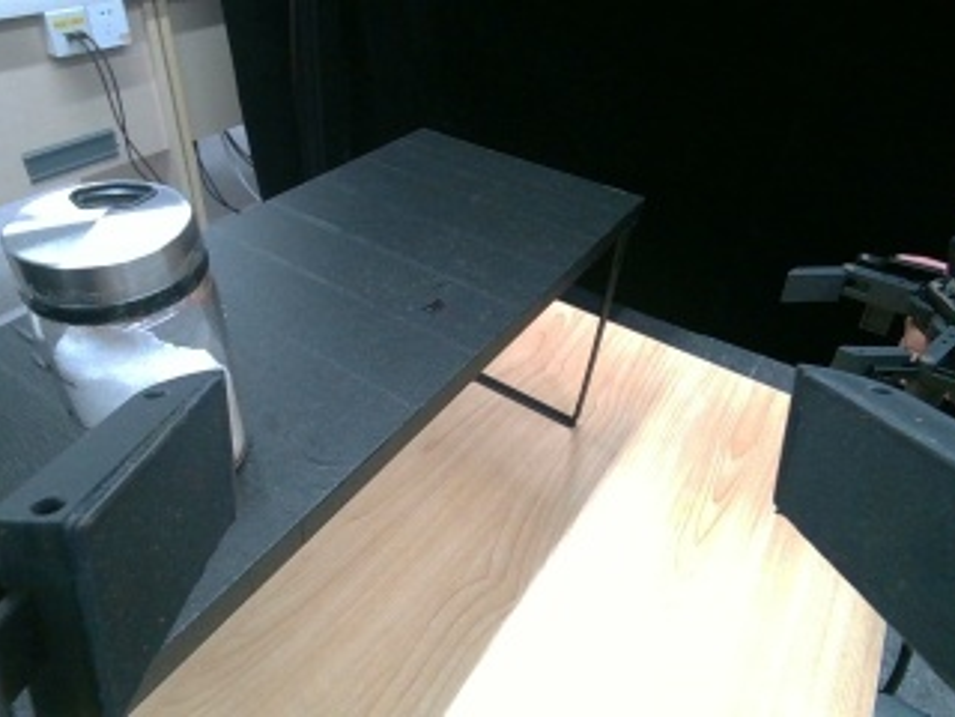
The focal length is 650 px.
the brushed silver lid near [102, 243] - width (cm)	5.8
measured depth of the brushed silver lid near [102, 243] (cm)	20.8
